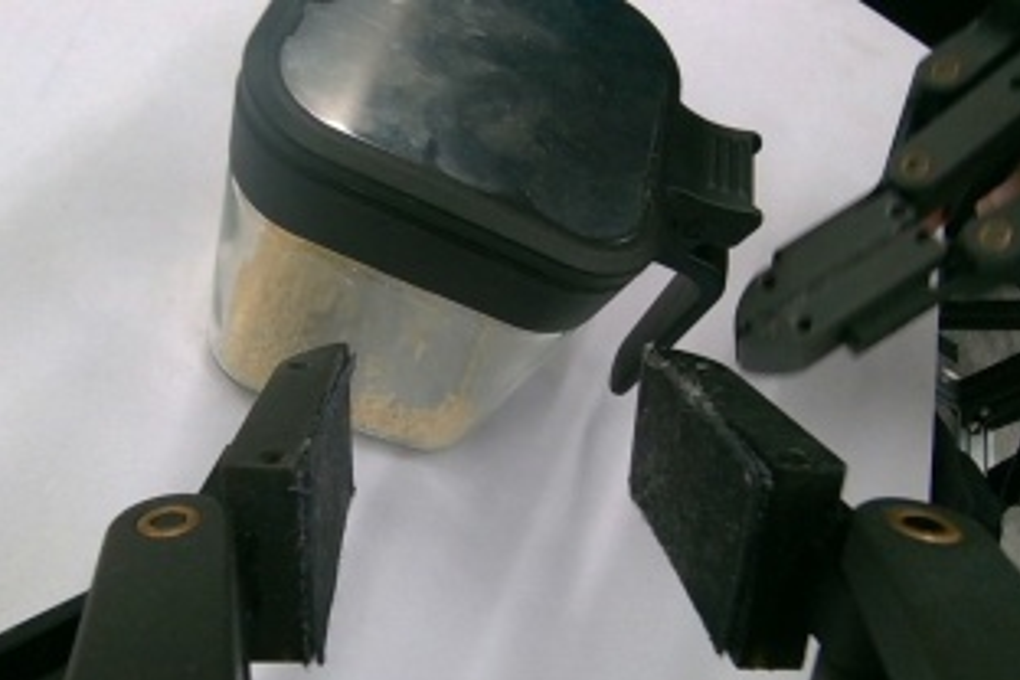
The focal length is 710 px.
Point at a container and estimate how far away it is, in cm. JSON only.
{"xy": [465, 187], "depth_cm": 10.7}
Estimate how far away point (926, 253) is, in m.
0.14
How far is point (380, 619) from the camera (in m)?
0.16
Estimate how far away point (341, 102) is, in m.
0.11
